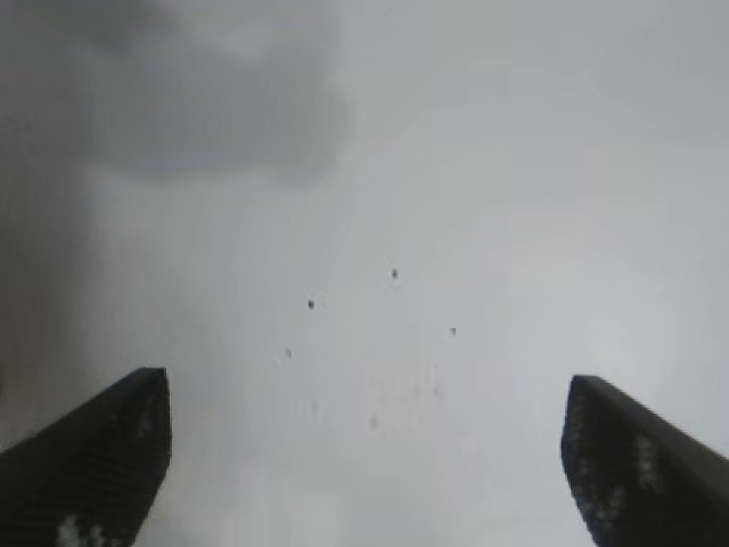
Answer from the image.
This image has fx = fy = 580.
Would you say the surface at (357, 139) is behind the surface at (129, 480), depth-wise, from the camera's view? yes
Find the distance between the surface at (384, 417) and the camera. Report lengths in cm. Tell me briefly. I'd estimate 32.6 centimetres.
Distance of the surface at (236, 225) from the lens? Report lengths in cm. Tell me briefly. The depth is 31.1 centimetres.
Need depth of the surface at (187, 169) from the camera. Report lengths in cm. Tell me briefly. Depth: 30.7 centimetres.
